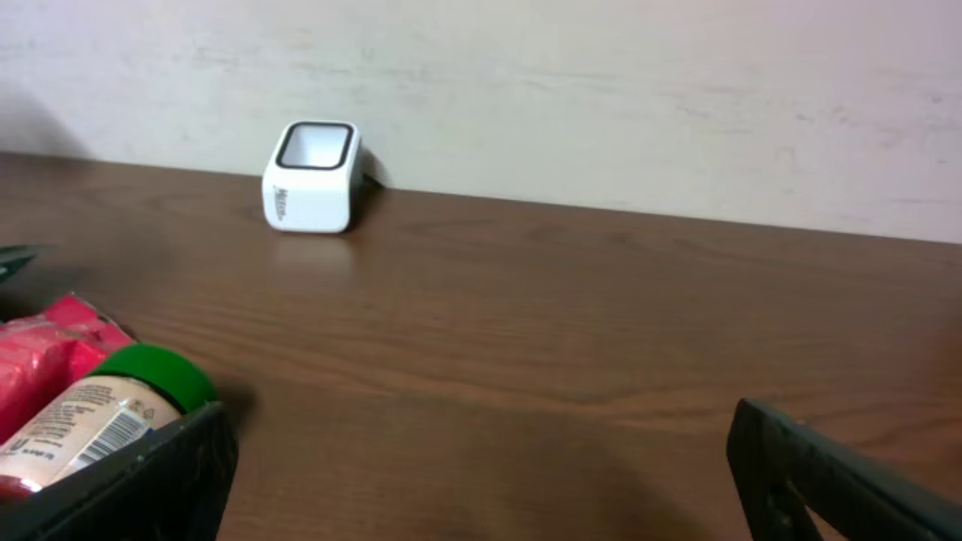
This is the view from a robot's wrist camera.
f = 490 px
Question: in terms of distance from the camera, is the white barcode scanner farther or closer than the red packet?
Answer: farther

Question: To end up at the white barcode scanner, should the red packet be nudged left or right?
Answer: right

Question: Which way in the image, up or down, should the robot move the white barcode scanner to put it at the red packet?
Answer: down

